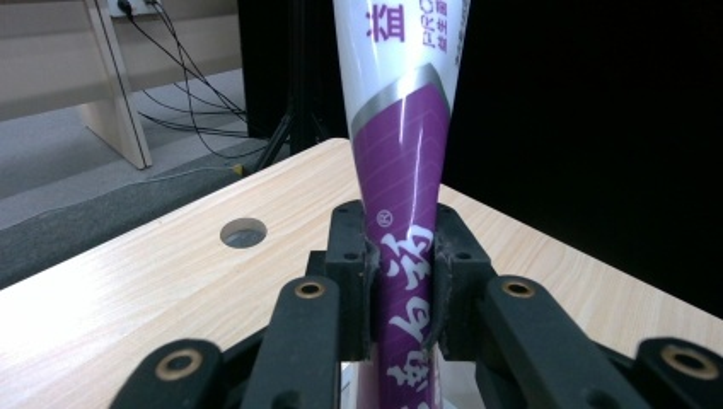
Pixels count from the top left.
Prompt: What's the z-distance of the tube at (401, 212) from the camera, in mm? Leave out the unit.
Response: 81

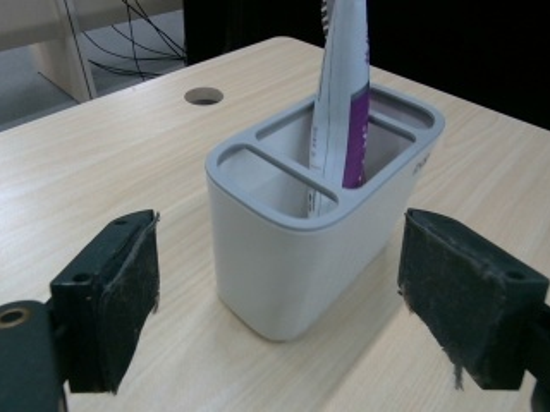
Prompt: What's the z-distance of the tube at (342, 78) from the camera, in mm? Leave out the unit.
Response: 211

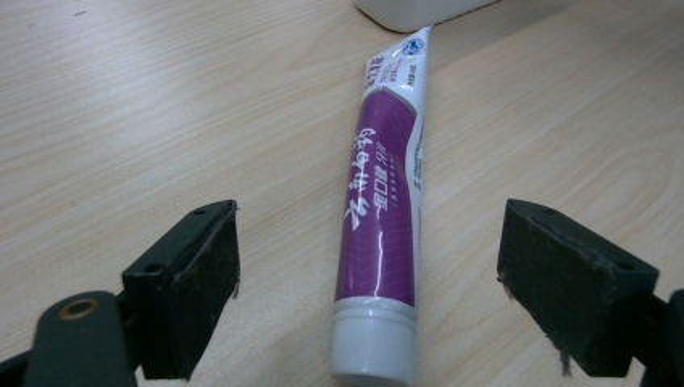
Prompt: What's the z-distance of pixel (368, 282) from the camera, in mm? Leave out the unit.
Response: 119

